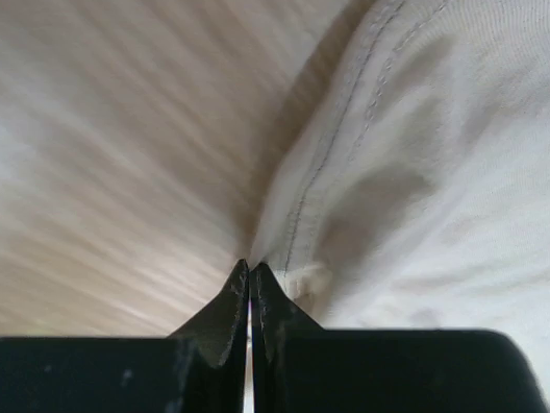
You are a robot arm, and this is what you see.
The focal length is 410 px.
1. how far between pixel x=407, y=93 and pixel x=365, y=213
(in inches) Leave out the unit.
2.0
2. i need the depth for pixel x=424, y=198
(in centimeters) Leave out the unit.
15.1
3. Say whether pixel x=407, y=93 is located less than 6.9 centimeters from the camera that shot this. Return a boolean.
False
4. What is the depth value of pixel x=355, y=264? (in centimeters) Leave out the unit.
17.3
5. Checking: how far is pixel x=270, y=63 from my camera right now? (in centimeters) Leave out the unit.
10.0
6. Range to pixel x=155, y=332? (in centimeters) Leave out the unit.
19.0
